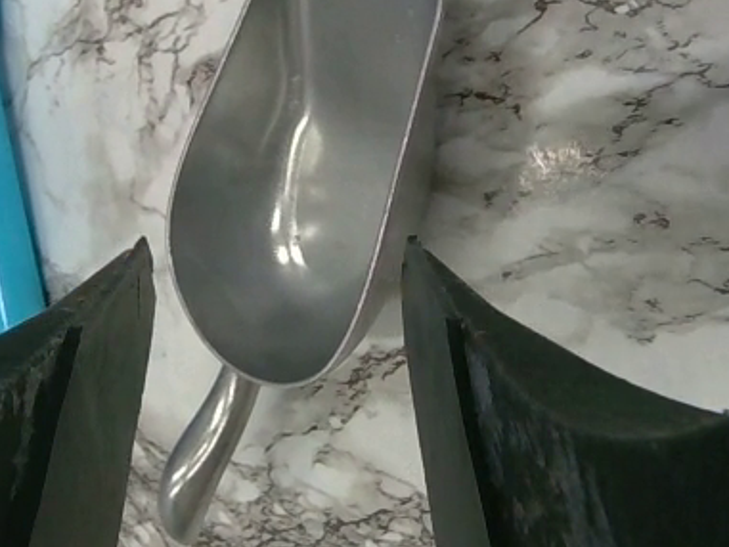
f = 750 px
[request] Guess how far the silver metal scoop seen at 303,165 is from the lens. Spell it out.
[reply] twenty-six centimetres
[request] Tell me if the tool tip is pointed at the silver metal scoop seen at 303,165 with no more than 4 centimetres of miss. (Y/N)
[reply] N
